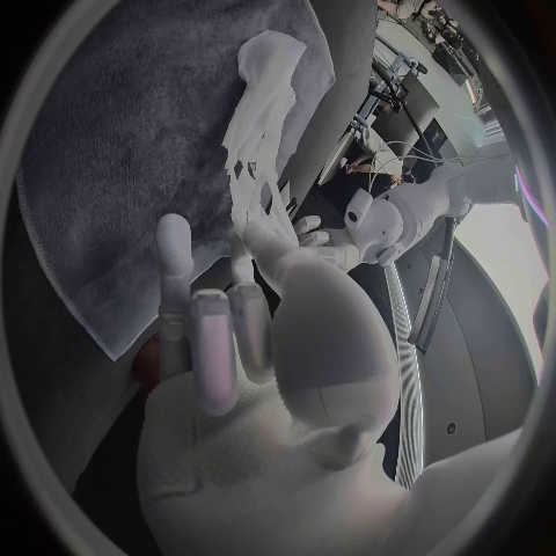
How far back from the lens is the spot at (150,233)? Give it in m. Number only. 0.100
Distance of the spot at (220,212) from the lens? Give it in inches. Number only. 7.0
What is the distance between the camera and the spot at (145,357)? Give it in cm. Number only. 17.4
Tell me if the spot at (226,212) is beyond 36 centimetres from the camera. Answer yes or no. No
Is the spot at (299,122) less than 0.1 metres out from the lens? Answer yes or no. No
